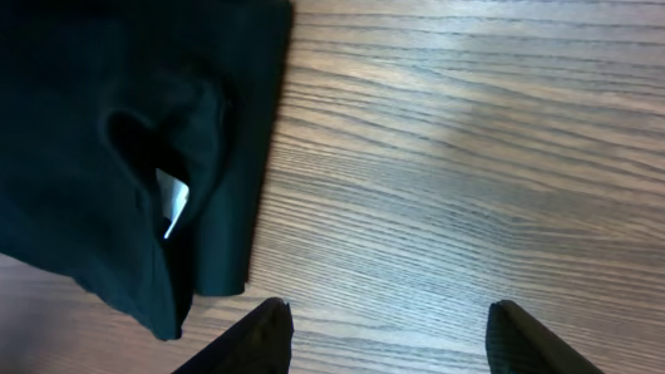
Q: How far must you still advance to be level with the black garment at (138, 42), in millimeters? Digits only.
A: 167
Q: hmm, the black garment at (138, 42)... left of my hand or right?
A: left
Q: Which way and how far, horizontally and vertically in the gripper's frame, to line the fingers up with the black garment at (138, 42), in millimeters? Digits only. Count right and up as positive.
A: -143, 43
